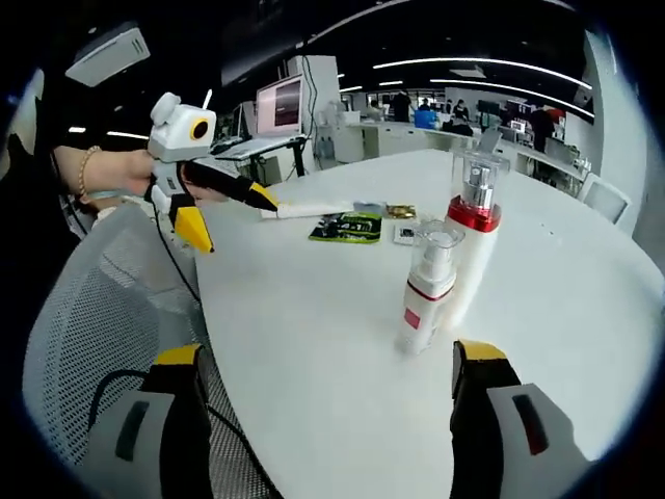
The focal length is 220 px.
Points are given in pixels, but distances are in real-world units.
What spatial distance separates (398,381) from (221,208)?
0.589 metres

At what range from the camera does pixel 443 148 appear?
2357mm

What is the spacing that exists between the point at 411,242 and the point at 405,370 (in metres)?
0.203

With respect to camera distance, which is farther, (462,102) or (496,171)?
(462,102)

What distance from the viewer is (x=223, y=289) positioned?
0.282 meters

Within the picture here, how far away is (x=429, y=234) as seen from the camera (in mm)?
121

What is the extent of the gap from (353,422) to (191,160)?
32.0cm

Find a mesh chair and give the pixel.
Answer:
(94,312)

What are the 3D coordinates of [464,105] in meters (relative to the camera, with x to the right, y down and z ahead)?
(3.449, -3.684, 3.876)

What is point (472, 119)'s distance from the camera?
12.936 feet

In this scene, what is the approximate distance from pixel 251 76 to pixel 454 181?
0.927m

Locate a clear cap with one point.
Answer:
[437, 247]

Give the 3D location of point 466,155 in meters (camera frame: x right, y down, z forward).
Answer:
(0.091, -0.064, 0.116)

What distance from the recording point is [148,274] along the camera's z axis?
0.247 m

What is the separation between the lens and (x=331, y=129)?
139.75 inches

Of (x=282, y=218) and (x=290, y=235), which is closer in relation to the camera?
(x=290, y=235)

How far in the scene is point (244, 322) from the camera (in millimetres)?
231

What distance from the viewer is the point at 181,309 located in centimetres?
26.4
